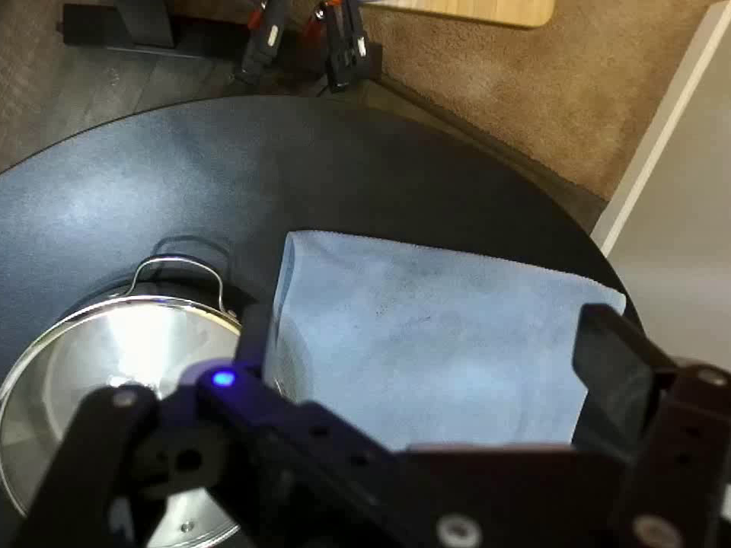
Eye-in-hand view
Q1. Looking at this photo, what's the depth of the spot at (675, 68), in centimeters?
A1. roughly 165.8 centimeters

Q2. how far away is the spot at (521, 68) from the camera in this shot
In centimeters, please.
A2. roughly 153.0 centimeters

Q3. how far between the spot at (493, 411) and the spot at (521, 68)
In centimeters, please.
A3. roughly 112.1 centimeters

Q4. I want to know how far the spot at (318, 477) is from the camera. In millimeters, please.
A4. roughly 82 millimeters

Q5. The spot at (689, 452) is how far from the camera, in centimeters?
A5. roughly 9.1 centimeters

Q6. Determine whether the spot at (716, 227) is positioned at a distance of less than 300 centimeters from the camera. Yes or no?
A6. yes

